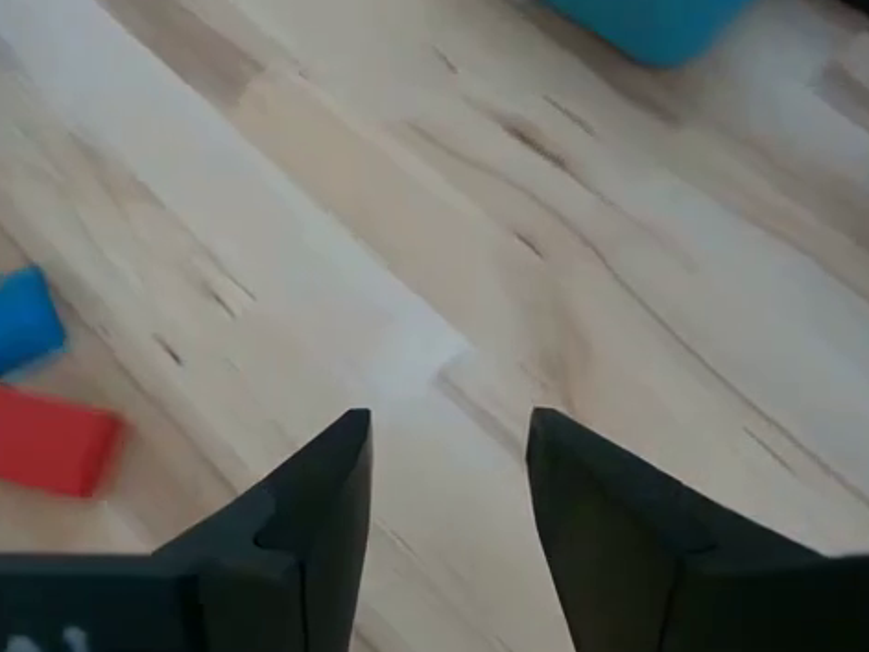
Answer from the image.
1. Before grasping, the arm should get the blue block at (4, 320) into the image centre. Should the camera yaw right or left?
Left
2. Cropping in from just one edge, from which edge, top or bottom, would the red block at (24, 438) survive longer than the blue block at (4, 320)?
Top
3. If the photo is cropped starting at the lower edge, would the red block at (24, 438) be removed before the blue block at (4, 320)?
Yes
